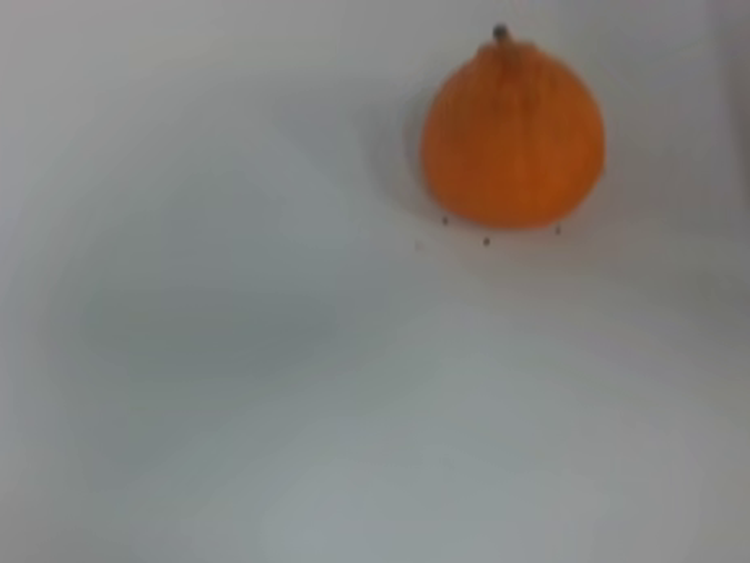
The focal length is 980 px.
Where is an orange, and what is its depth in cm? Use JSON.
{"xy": [514, 134], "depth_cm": 41.4}
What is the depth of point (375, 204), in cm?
48.7
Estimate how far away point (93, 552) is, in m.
0.408
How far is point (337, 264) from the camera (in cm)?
47.0
